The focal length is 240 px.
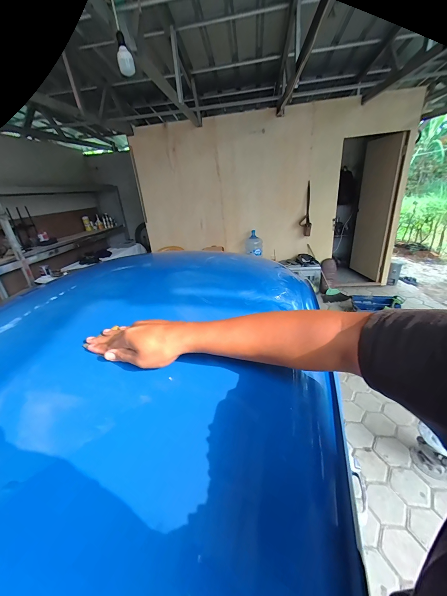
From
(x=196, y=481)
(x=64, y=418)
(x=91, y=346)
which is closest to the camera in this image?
(x=196, y=481)

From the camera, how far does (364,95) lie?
2020 mm

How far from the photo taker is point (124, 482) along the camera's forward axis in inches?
11.37

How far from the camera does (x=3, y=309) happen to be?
701 mm

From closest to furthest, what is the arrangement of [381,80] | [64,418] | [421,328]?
[421,328]
[64,418]
[381,80]

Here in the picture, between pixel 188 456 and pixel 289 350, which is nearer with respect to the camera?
pixel 188 456

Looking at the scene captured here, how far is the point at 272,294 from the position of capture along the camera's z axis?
2.297 feet

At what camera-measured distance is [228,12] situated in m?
1.658

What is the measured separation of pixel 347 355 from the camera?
352mm

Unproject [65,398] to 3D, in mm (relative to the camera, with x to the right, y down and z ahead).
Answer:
(-249, 158, 381)

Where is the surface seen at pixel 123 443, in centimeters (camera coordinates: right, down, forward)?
(-13.4, 19.6, 32.5)

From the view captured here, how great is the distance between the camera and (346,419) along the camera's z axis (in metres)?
1.759

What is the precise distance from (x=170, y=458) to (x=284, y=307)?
0.456 meters

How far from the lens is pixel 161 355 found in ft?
1.299

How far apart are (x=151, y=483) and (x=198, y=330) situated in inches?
8.21

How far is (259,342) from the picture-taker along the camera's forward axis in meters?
0.378

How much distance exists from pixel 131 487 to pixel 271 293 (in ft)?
1.778

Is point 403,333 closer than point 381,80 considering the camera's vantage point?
Yes

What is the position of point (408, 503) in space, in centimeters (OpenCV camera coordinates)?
(98.8, 110.1, 129.3)

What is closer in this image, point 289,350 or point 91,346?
point 289,350

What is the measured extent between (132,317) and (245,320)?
0.975 ft

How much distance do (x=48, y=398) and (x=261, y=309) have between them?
1.510ft

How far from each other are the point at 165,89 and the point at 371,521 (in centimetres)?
288.9
